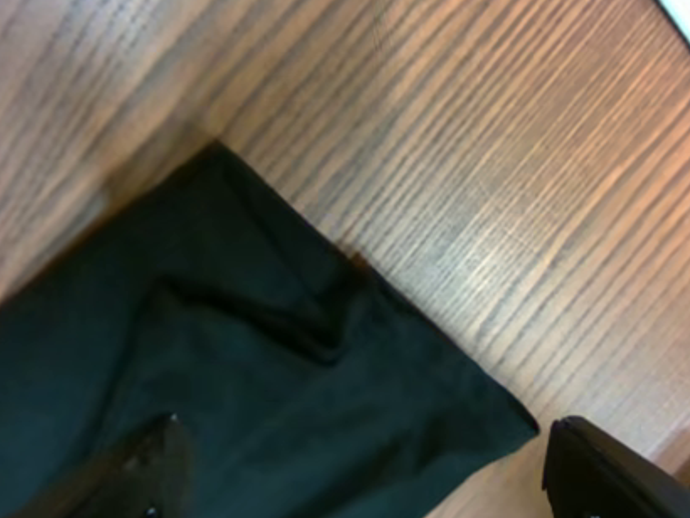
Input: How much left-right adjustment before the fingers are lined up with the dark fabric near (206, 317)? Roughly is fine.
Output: 6 cm to the left.
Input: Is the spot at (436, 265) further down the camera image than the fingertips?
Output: No.
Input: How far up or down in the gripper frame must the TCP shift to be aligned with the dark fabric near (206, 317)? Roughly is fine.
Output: 3 cm down.
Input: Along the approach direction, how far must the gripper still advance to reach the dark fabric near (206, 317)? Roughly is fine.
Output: Roughly 9 cm.
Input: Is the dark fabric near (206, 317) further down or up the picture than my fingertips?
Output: Up.
